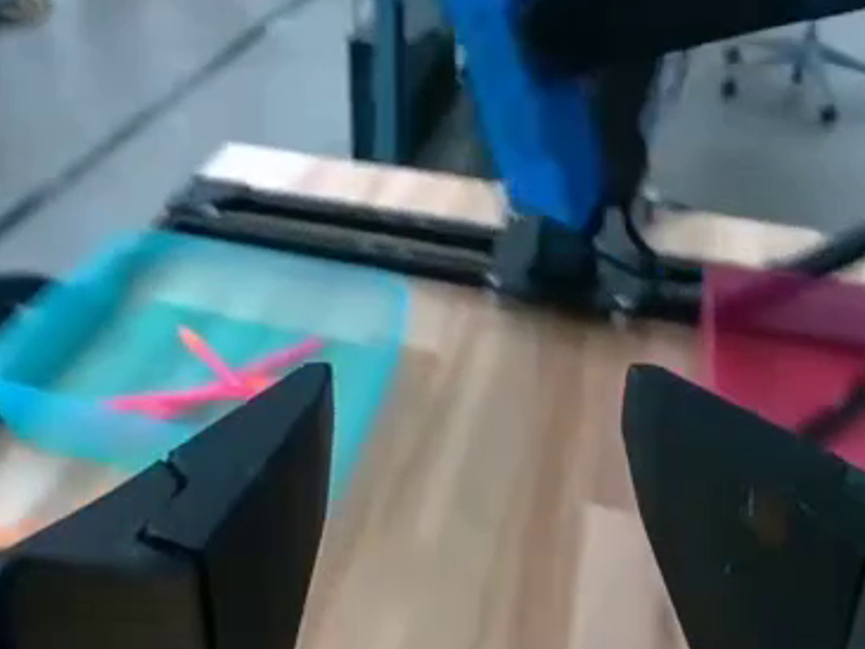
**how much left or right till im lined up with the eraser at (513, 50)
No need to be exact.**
Right: 3 millimeters

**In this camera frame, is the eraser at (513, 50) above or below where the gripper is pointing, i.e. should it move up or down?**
Up

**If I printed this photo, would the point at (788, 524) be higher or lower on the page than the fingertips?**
Lower

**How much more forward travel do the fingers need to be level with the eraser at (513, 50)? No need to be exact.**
18 millimeters

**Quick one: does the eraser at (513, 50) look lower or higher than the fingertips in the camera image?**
Higher

